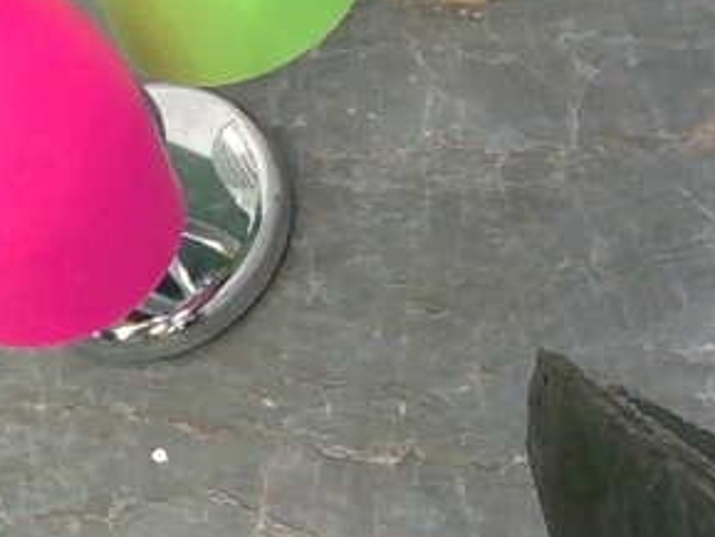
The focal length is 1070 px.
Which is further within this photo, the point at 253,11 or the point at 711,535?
the point at 253,11

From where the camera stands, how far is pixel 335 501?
46.2 cm

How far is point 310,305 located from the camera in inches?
19.61

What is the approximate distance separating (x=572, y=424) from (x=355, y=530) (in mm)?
335

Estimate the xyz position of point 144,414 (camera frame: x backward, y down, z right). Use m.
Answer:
(-0.488, 0.068, -0.100)

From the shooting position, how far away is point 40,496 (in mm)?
479

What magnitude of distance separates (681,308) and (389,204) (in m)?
0.137

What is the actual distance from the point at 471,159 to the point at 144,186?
10.43 inches

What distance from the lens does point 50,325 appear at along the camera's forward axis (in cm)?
28.5

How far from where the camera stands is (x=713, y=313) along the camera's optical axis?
472mm

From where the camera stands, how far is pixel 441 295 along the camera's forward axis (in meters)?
0.492

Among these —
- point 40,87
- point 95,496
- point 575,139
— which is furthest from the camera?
point 575,139

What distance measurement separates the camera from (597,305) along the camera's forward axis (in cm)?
48.1

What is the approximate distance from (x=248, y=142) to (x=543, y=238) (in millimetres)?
145

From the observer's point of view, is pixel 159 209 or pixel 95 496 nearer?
pixel 159 209

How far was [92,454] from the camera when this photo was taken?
484 mm

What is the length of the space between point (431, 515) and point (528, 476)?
43 millimetres

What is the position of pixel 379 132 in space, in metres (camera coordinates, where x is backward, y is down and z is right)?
(-0.530, -0.067, 0.009)

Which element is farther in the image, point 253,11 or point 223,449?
point 223,449

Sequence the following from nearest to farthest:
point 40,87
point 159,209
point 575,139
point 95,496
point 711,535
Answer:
point 711,535
point 40,87
point 159,209
point 95,496
point 575,139

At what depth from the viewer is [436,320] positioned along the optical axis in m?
0.487

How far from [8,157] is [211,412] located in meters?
0.259

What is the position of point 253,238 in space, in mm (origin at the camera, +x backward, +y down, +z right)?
(-501, -14, -50)
